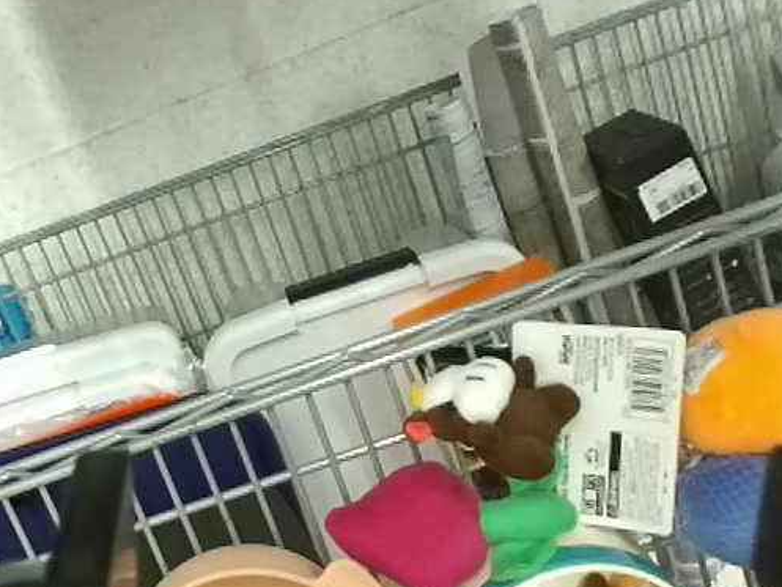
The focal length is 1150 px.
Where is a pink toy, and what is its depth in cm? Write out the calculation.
Position in the image: (405, 531)
Edges: (367, 566), (477, 497)
Size in the image = √((477 − 367)² + (566 − 497)²) = 130 px
Physical size ≈ 6.3 cm
Depth = focal length × physical size ÷ size in the image = 1150 × 6.3 ÷ 130 = 55.7 cm
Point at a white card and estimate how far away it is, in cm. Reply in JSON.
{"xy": [614, 361], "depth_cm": 52.9}
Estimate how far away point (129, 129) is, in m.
1.23
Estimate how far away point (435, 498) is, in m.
0.56
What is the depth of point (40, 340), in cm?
128.0
